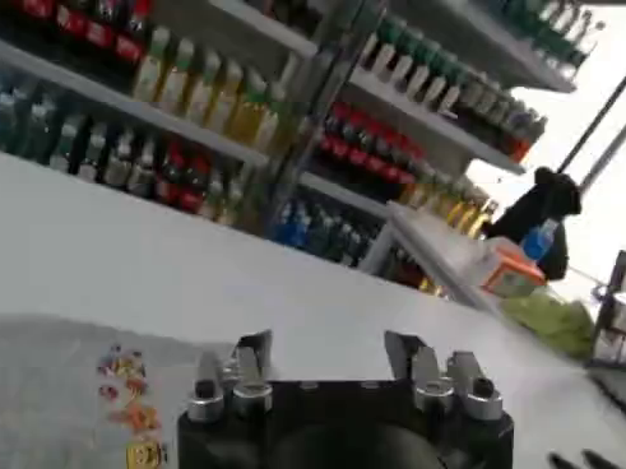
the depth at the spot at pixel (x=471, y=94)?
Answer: Estimated at 1.49 m.
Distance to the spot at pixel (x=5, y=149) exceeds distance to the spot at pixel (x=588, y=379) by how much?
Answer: It's 0.30 m deeper.
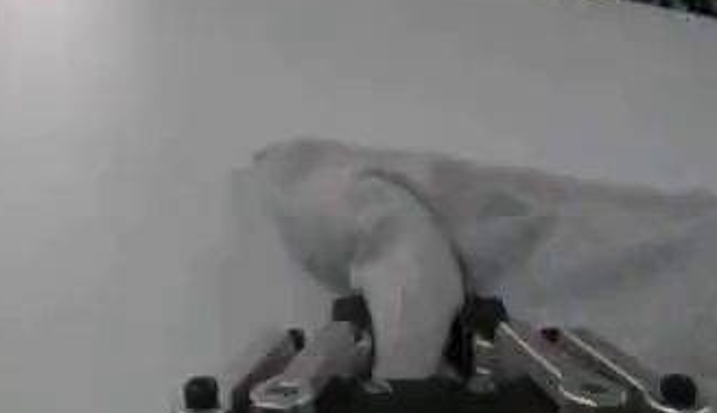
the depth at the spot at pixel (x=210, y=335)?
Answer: Estimated at 0.22 m.
